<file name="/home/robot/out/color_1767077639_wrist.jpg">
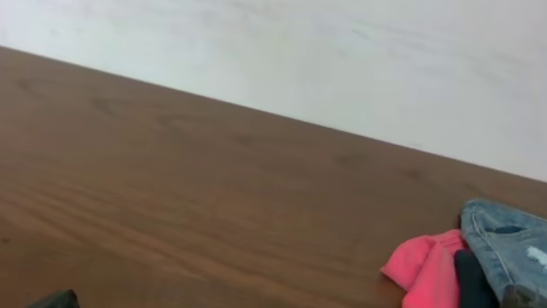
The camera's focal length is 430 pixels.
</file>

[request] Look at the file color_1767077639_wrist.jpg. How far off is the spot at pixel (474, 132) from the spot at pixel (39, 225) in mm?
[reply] Close to 536 mm.
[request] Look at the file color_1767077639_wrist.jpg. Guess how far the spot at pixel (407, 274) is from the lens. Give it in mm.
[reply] Its depth is about 348 mm.
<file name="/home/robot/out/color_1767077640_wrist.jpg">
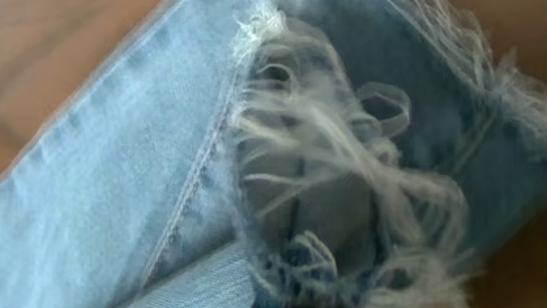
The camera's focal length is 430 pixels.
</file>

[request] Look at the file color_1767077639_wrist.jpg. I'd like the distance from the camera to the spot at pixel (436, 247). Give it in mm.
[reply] Somewhere near 357 mm.
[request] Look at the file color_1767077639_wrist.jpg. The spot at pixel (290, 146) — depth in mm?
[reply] Depth: 551 mm.
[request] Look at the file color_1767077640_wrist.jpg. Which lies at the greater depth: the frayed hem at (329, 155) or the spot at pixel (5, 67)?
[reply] The spot at pixel (5, 67) is farther.
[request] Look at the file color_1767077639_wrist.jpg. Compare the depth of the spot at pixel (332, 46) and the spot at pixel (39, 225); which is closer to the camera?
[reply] Looks like the spot at pixel (39, 225).
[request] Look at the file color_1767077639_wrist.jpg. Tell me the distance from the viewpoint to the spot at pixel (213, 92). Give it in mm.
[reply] 641 mm, roughly.
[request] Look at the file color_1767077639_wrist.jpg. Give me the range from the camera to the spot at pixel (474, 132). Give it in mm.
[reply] I'd say 585 mm.
